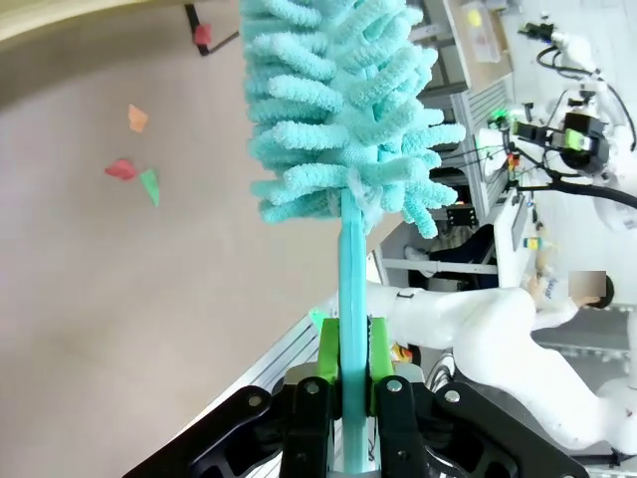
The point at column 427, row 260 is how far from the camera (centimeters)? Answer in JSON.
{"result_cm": 217.2}

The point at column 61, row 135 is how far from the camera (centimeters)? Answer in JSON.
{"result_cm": 26.1}

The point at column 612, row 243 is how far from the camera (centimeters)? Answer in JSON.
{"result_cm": 247.3}

